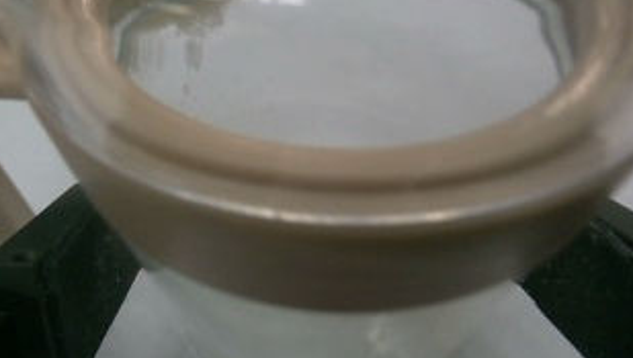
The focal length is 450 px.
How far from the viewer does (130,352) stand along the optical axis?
0.115 meters

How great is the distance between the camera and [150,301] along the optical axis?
0.105m

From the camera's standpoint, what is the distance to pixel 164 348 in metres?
0.111

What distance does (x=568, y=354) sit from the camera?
0.116 metres

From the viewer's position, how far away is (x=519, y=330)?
0.119 metres

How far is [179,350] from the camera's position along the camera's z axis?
10.6 centimetres

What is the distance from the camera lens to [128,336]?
11.7 centimetres
